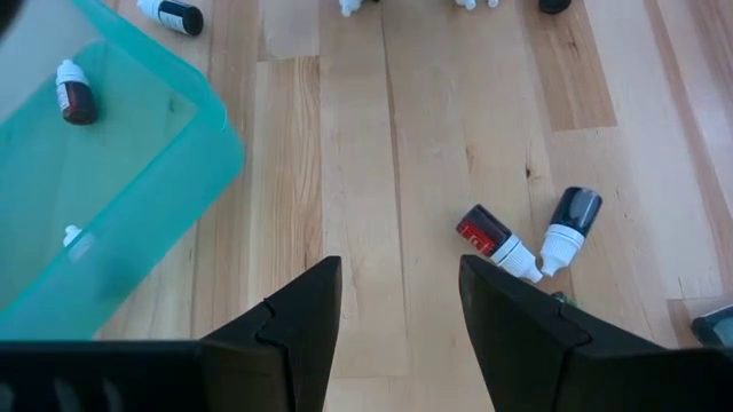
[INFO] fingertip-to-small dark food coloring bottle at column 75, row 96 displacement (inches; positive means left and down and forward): (+8.0, -1.7, +6.1)
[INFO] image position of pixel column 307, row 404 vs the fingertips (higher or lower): lower
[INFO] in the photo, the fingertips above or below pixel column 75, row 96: below
